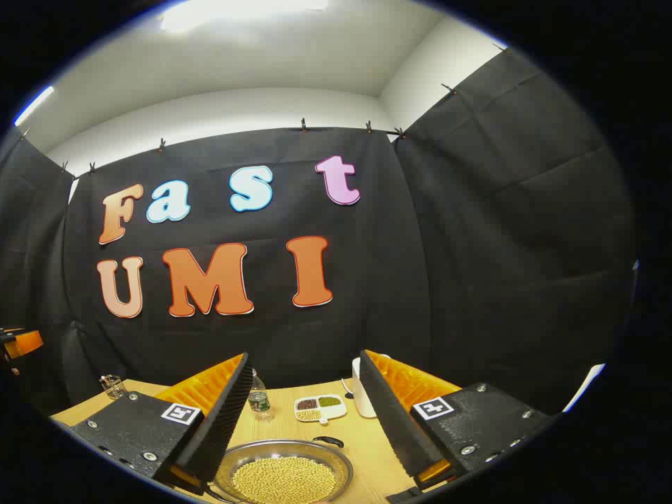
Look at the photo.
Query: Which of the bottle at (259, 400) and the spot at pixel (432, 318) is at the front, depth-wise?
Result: The bottle at (259, 400) is in front.
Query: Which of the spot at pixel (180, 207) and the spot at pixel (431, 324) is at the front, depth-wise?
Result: The spot at pixel (180, 207) is in front.
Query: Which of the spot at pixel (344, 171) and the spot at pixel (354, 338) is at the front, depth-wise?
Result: The spot at pixel (354, 338) is in front.
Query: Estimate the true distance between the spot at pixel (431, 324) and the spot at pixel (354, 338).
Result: Best guess: 430 millimetres.
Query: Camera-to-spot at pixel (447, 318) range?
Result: 938 millimetres.
